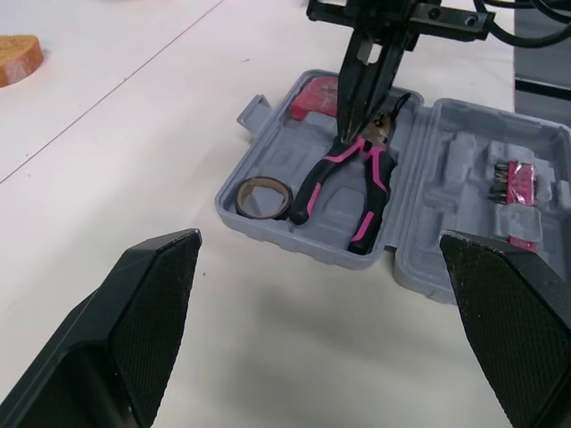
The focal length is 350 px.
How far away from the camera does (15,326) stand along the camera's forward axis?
0.691 feet

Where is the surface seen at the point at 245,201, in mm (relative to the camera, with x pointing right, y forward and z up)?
(-29, 259, 7)

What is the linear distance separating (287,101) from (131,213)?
0.17m

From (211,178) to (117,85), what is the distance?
0.601 feet

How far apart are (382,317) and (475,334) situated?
13.6 centimetres

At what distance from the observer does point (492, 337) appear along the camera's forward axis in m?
0.08

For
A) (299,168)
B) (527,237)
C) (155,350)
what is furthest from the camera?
(299,168)

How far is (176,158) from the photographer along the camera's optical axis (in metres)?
0.30

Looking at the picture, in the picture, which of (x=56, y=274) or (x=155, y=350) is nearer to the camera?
(x=155, y=350)

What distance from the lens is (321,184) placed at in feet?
0.86

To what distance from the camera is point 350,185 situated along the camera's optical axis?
0.898 ft

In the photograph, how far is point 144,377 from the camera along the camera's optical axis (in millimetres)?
67

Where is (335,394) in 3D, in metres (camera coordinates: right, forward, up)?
(0.026, 0.189, -0.099)

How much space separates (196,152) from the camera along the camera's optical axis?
30.4cm

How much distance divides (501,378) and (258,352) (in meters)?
0.15

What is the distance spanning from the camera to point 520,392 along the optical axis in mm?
67

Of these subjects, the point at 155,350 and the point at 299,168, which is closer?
the point at 155,350

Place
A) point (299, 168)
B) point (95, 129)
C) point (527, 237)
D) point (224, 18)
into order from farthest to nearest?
point (224, 18) > point (95, 129) > point (299, 168) > point (527, 237)

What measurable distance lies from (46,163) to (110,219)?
0.318ft

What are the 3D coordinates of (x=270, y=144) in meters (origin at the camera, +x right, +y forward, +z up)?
(-0.013, 0.295, 0.056)

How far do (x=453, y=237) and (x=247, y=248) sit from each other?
165 millimetres

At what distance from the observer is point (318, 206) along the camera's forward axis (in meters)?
0.26

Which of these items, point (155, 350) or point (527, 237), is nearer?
point (155, 350)
